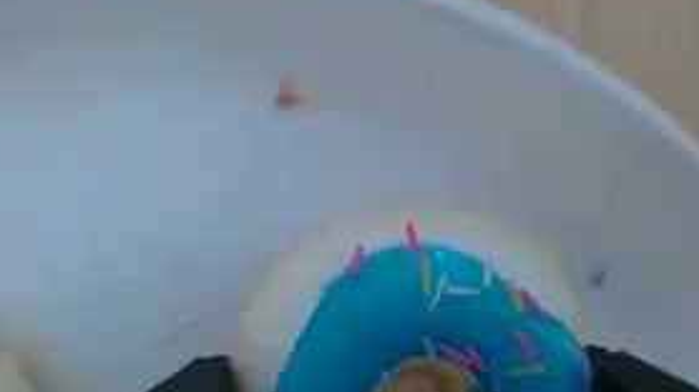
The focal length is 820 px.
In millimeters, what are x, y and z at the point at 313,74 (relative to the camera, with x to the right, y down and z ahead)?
(-5, -17, 112)

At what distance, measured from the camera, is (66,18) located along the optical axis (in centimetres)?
10.8

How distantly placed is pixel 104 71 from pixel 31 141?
0.046 feet

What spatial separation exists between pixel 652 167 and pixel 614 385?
0.103 feet

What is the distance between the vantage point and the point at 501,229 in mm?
113

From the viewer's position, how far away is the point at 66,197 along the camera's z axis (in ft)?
0.365

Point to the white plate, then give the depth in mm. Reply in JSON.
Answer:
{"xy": [18, 147], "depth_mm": 111}

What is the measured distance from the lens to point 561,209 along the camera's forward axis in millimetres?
112

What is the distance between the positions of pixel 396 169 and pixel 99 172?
0.134 ft

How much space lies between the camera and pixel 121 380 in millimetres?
115

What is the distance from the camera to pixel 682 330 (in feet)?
0.368

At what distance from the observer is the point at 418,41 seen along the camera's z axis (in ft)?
0.353

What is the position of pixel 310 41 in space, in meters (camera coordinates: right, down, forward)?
(-0.005, -0.021, 0.110)

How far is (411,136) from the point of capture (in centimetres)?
11.2
